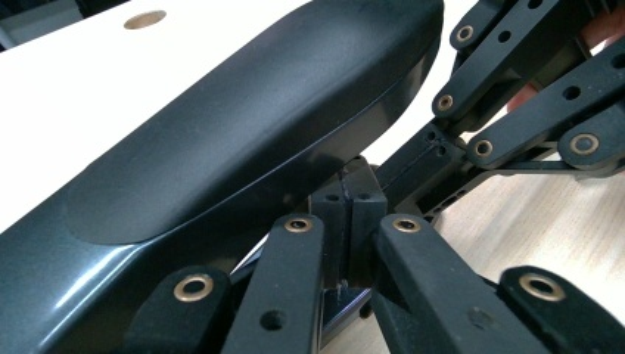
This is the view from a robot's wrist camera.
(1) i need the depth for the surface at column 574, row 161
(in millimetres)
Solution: About 72 millimetres.
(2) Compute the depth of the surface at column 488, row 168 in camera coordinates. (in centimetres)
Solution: Depth: 9.2 centimetres.
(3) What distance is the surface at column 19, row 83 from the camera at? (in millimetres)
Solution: Somewhere near 294 millimetres.
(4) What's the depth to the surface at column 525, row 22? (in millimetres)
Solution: Looks like 85 millimetres.
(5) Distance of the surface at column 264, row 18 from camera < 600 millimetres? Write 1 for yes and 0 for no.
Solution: 1
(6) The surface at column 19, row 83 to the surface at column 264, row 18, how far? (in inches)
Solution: Around 9.3 inches.
